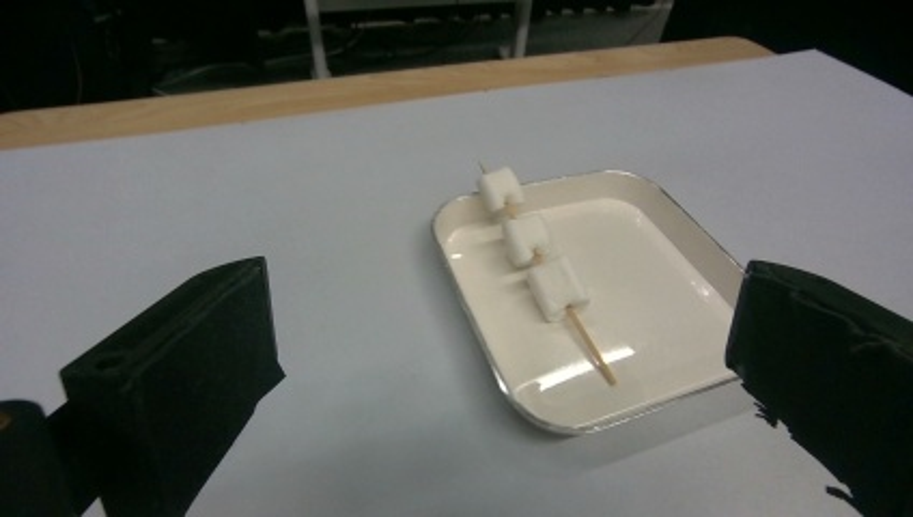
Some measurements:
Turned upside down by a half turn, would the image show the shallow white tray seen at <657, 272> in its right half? no
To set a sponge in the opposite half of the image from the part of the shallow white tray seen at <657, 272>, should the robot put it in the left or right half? left
